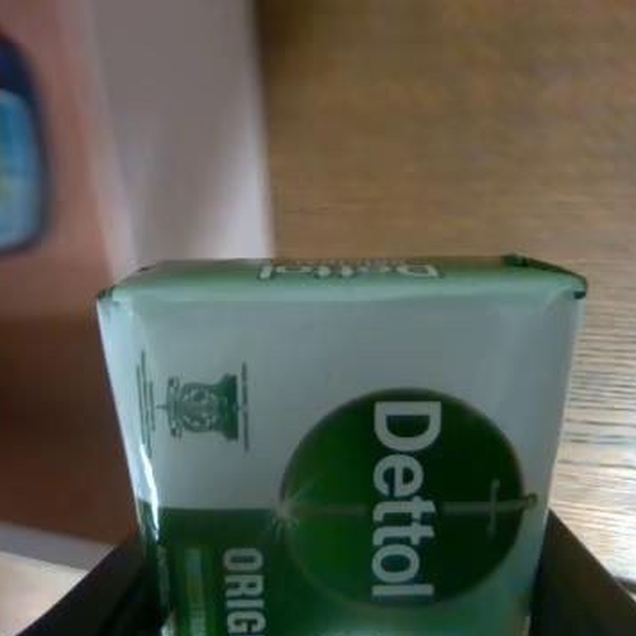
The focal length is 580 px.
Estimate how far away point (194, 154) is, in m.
0.171
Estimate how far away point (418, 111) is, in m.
0.198
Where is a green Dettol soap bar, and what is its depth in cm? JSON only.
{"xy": [341, 386], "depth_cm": 6.4}
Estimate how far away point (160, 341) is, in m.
0.063
